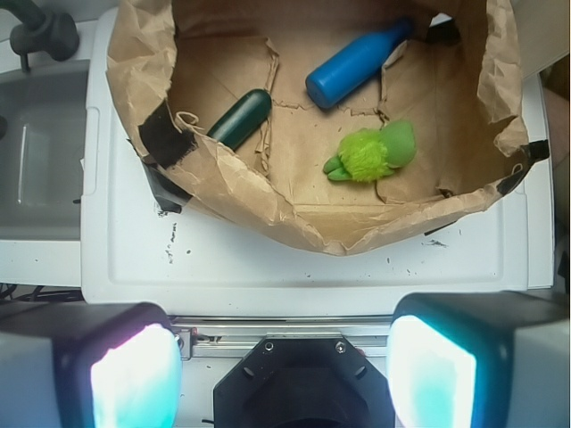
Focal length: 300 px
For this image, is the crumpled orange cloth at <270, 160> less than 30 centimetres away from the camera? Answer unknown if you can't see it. unknown
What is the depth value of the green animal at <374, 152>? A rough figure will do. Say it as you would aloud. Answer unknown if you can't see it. Twenty-three centimetres.
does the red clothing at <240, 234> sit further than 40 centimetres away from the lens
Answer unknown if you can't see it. unknown
